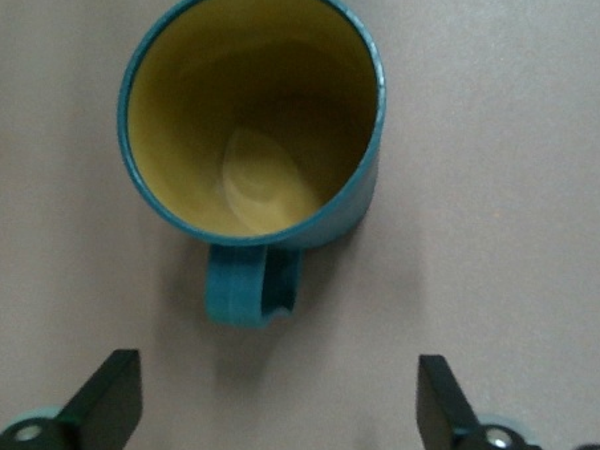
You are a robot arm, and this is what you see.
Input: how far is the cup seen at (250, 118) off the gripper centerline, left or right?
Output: Left by 20 millimetres
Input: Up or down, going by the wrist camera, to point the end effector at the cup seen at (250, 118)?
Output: Up
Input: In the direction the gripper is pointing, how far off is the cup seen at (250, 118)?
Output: Roughly 95 millimetres
